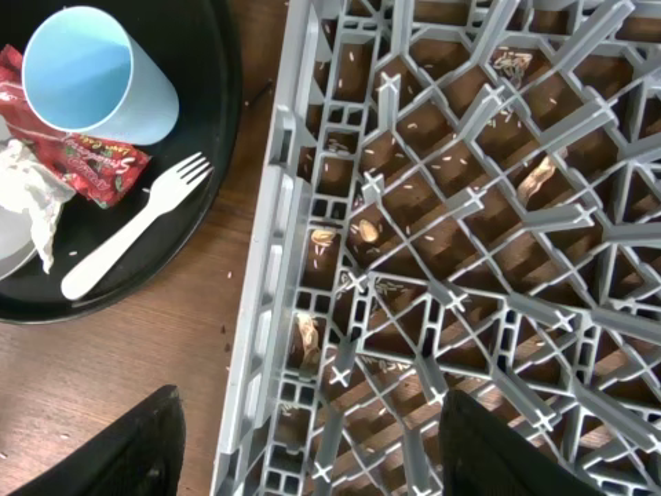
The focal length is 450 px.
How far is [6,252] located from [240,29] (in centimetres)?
26.9

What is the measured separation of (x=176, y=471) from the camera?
9.0cm

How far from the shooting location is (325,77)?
0.325 m

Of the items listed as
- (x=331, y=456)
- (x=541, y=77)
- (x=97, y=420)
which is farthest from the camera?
(x=97, y=420)

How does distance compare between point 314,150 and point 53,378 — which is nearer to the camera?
point 314,150

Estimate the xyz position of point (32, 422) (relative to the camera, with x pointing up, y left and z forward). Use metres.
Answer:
(-0.148, 0.254, 0.363)

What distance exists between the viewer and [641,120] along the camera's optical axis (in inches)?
11.67

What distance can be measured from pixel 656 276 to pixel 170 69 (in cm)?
37.3

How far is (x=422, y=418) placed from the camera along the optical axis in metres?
0.320

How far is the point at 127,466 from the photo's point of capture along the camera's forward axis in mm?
66

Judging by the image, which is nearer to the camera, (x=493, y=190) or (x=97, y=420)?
(x=493, y=190)

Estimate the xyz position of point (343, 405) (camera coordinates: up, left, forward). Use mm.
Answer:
(-114, -9, 325)

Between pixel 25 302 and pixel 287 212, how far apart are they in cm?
25.5

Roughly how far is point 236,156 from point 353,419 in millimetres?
216

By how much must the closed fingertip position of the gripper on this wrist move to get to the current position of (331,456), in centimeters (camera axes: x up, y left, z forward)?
(-9.7, -0.6, 18.8)

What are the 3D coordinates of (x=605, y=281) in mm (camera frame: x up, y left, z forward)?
(-22, -178, 300)

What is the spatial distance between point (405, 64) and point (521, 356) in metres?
0.216

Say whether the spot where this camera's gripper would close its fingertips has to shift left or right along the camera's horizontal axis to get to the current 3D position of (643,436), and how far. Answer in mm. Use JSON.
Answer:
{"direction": "right", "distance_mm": 165}

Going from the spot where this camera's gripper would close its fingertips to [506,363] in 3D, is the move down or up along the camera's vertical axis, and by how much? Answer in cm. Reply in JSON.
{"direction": "down", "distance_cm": 4.3}

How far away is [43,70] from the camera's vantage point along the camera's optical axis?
0.913 ft

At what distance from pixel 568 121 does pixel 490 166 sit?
0.055 meters

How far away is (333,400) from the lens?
32.5 centimetres

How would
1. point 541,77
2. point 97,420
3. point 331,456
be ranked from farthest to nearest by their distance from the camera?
point 97,420, point 541,77, point 331,456

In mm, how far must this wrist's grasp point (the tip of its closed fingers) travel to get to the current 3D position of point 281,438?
257

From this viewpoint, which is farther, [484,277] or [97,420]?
[97,420]

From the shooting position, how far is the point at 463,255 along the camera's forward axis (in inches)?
12.51

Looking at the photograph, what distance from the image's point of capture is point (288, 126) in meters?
0.250
